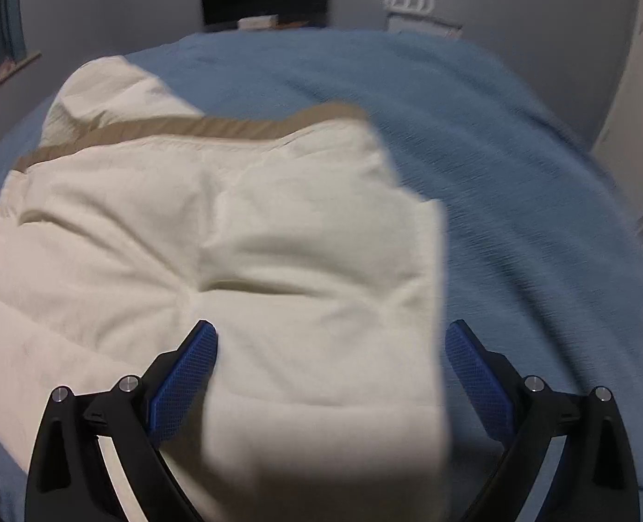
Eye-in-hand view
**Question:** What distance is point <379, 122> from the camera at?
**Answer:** Looks like 26.4 centimeters.

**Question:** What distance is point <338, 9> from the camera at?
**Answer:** Looks like 104.5 centimeters.

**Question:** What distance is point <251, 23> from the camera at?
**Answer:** Looks like 109.7 centimeters.

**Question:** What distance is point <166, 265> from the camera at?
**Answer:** Looks like 14.5 centimeters.

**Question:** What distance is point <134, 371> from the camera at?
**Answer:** Looks like 10.9 centimeters.

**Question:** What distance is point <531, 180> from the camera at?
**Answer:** Looks like 19.3 centimeters.

